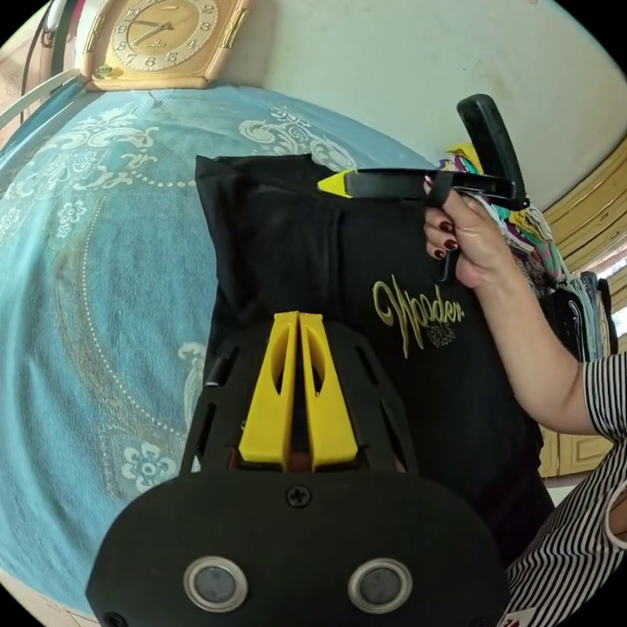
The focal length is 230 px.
I'm trying to figure out if pixel [440, 397] or pixel [203, 254] is closer to the camera. Which? Answer: Pixel [203, 254].
What is the true 3D distance from pixel [440, 397] to pixel [203, 254]? No need to be exact. Answer: Around 0.37 m.
Does pixel [137, 359] appear deeper in the image than pixel [433, 323]? Answer: No.
